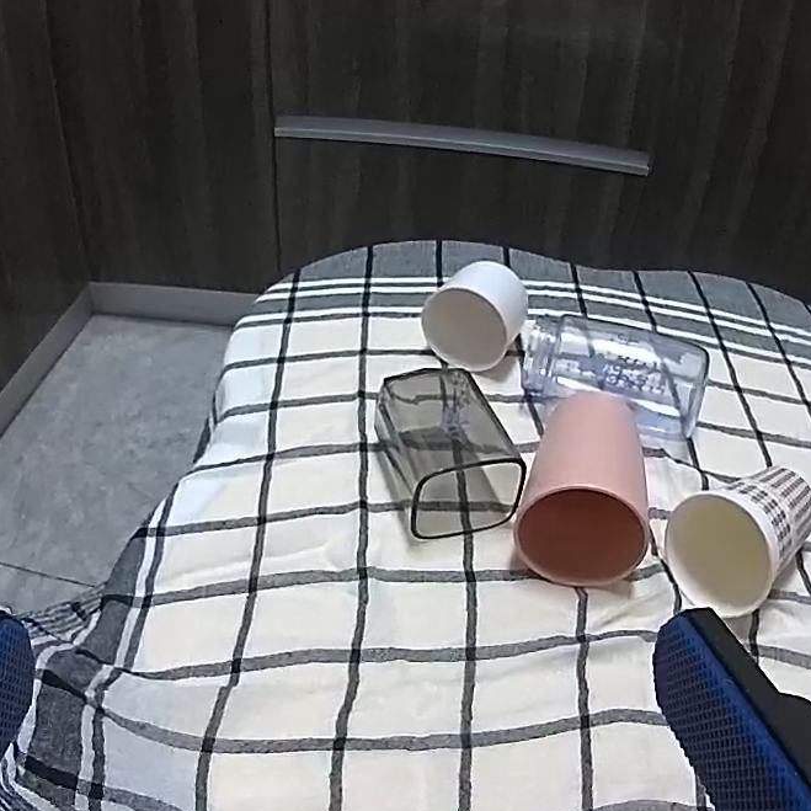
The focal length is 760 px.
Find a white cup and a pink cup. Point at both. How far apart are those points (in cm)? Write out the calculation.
White cup: at (471, 318), depth ≈ 53.7 cm
Pink cup: at (581, 518), depth ≈ 40.3 cm
Difference in the image plane ≈ 13.1 cm
Depth difference = 53.7 - 40.3 = 13.4 cm
Distance = √(difference in the image plane² + depth difference²) = √(13.1² + 13.4²) = 18.7 cm
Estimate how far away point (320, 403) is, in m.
0.531
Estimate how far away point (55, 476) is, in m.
1.161
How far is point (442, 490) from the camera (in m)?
0.467
